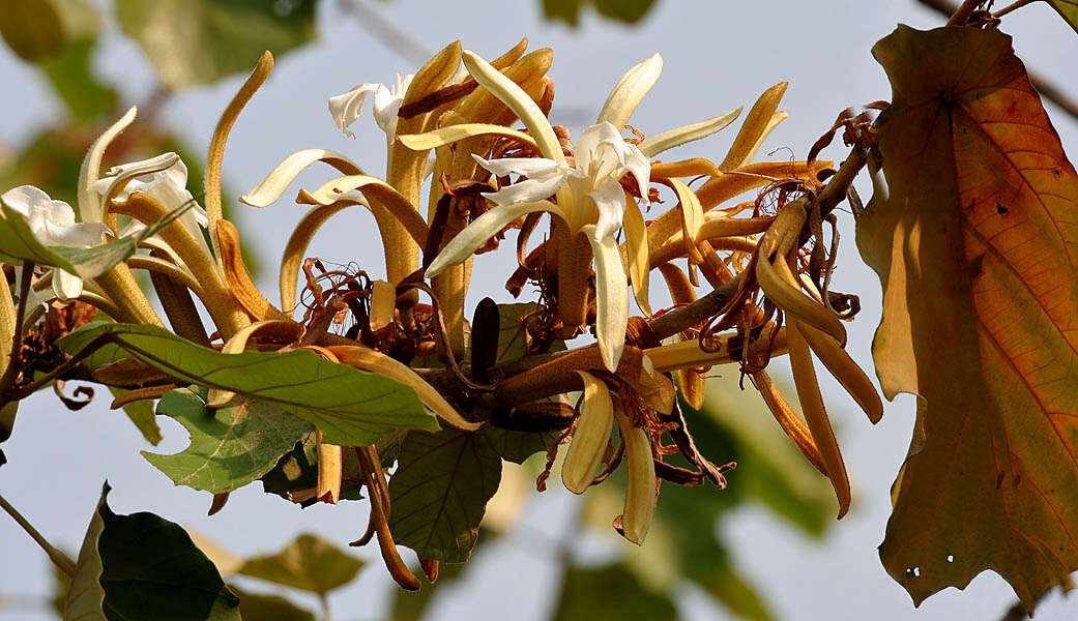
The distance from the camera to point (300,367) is 14.0 inches.
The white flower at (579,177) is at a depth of 15.0 inches.
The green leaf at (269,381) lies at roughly 14.2 inches from the camera.
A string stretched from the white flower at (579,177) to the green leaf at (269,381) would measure 3.3 inches.
